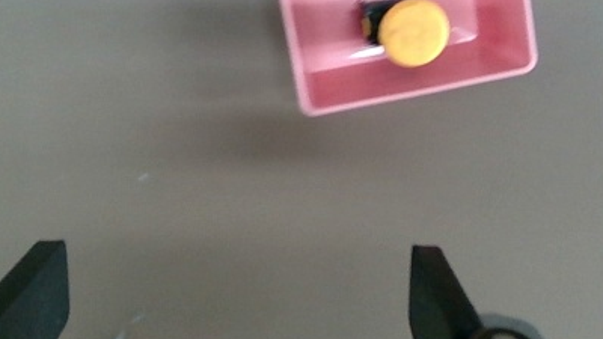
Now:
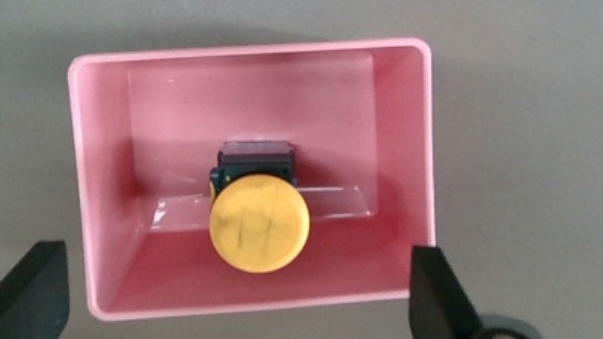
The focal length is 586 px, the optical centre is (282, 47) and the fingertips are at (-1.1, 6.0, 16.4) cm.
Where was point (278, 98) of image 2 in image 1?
out of view
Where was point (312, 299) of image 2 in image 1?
[451, 83]
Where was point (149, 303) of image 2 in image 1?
[344, 100]
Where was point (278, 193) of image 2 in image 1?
[425, 8]
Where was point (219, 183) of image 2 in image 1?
[373, 18]
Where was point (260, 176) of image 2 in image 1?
out of view
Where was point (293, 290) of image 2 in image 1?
[436, 81]
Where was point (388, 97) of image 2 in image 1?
out of view
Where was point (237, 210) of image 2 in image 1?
[399, 22]
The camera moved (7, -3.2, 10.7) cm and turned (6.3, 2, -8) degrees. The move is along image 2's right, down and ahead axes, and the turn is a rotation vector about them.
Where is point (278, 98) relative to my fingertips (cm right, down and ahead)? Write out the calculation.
In image 1: out of view, so can't triangulate
Depth by eye ≈ 30.3 cm
Right of the camera = (x − centre x) × depth / focal length = (278 − 282) × 30.3 / 586 = -0.2 cm
Down from the camera = (y − centre y) × depth / focal length = (98 − 47) × 30.3 / 586 = 2.6 cm
Offset = (right, down, depth) − fingertips = (-0.2, 2.6, 30.3) − (-1.1, 6.0, 16.4) = (0.9, -3.4, 13.9) cm
If I closed now, would that point be between the fingertips? no
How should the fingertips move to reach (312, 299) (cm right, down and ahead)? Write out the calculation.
In image 1: (451, 83)
Lens distortion: small
Without the rotation = (451, 83) rotated by (-6.3, -2, 8) degrees = (420, 170)
Parallax in y = 170 − 299 = -129 px
Pixels from centre = 170 − 47 = 123 px
Depth = (focal length × move down − pixels from centre × move ahead) / parallax = (586 × (-3.2) − 123 × 10.7) / (-129) = (-1875.2 − 1316.1) / (-129) = -3191.3 / (-129) = 24.7 cm
Right of the camera = (x − centre x) × depth / focal length = (312 − 282) × 24.7 / 586 = 1.3 cm
Down from the camera = (y − centre y) × depth / focal length = (299 − 47) × 24.7 / 586 = 10.6 cm
Offset = (right, down, depth) − fingertips = (1.3, 10.6, 24.7) − (-1.1, 6.0, 16.4) = (2.4, 4.6, 8.3) cm
If I closed now, would that point be between the fingertips? no
